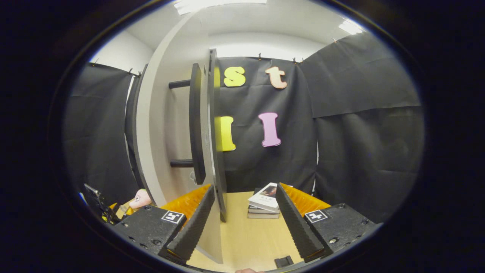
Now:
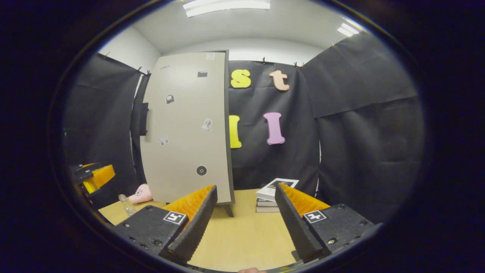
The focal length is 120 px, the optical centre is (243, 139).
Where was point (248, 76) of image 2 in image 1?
[243, 74]
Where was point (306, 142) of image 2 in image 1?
[303, 143]
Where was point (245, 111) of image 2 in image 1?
[239, 111]
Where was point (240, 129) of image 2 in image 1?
[234, 131]
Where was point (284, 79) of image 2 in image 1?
[281, 76]
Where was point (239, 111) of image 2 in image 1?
[233, 112]
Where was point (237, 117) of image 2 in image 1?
[231, 118]
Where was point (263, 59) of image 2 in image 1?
[259, 55]
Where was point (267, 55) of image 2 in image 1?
[263, 51]
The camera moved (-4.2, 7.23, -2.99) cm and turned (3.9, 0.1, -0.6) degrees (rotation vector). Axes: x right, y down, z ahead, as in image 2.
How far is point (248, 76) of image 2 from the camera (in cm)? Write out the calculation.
In image 1: (243, 74)
Lens distortion: too large to triangulate
Depth by eye ≈ 88.9 cm
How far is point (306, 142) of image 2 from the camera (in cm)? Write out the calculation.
In image 1: (303, 143)
Lens distortion: too large to triangulate
Depth by eye ≈ 85.2 cm
